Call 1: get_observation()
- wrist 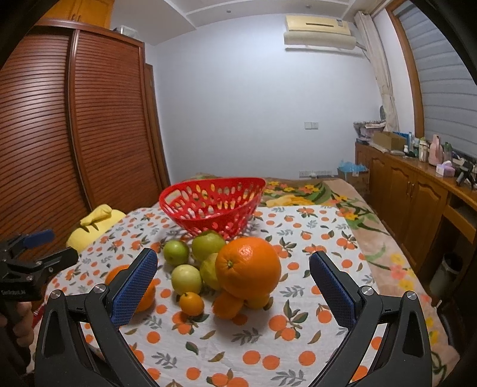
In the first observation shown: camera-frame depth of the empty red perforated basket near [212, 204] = 511 mm
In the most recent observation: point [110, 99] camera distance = 866 mm
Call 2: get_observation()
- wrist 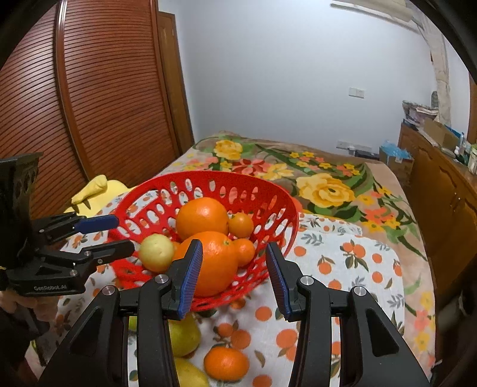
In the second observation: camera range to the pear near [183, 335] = 134 mm
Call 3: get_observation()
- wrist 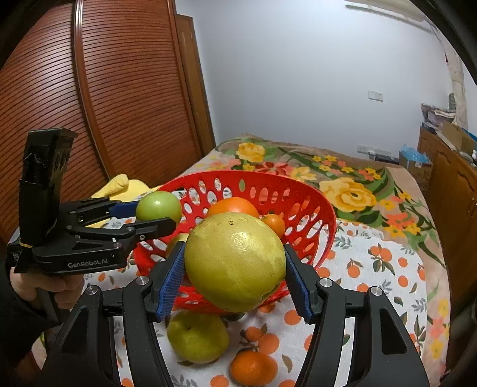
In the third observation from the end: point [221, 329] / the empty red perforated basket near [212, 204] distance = 353 mm
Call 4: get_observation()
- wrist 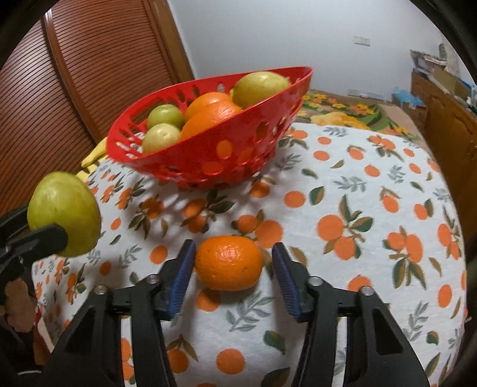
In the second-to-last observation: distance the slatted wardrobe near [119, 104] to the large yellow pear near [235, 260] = 1000 mm
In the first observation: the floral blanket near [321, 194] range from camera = 1190 mm
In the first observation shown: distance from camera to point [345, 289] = 67 mm
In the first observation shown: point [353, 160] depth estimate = 1957 mm
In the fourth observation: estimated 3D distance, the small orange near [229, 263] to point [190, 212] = 103 mm
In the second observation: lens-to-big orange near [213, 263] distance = 180 mm
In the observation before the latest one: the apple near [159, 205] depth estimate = 174 mm
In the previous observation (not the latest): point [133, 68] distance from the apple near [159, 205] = 1013 mm
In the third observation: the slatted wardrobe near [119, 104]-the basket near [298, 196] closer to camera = the basket
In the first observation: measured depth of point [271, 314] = 211 mm
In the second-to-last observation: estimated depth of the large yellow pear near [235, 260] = 88 mm
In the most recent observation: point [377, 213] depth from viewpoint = 131 mm
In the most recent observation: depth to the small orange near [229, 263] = 101 mm
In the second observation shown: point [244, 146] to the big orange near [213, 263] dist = 1165 mm
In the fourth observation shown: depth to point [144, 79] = 842 mm
